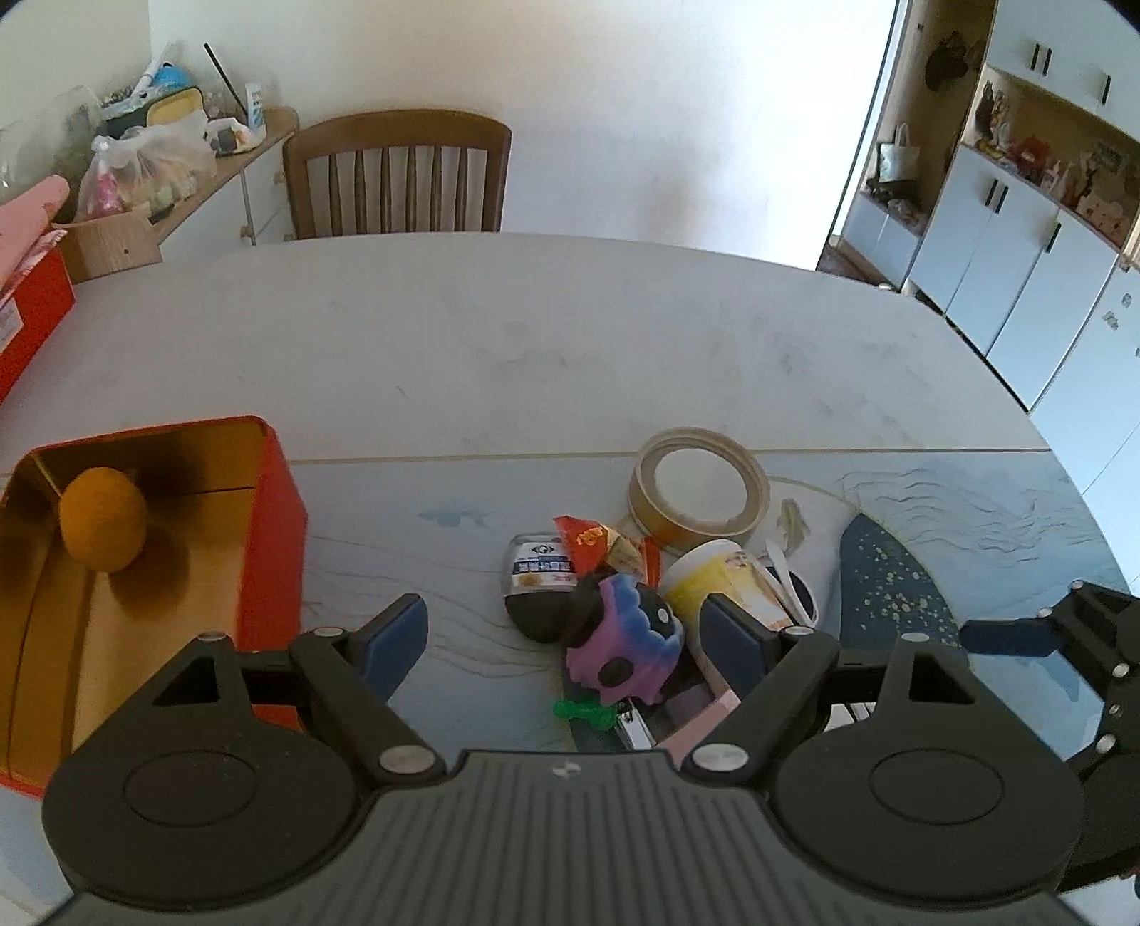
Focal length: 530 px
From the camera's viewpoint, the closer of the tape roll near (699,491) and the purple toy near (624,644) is the purple toy.
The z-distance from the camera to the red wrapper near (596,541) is 9.7 inches.
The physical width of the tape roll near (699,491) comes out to 2.9 inches.
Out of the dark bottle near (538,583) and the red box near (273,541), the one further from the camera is the dark bottle.
